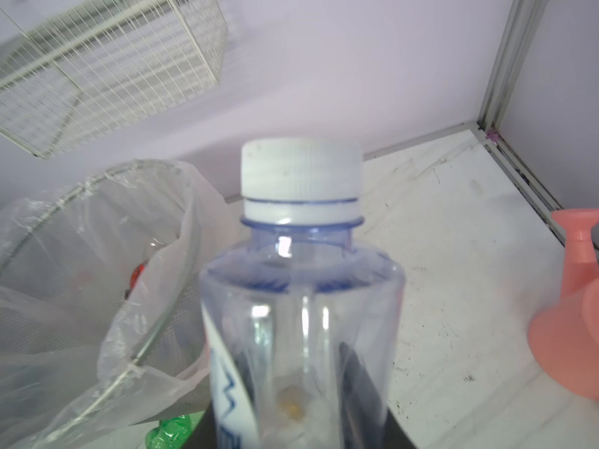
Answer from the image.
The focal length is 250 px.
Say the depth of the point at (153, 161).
~29.2 centimeters

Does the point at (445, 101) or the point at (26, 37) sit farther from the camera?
the point at (445, 101)

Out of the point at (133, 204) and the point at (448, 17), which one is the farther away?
the point at (448, 17)

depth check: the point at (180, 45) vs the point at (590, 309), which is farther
the point at (180, 45)

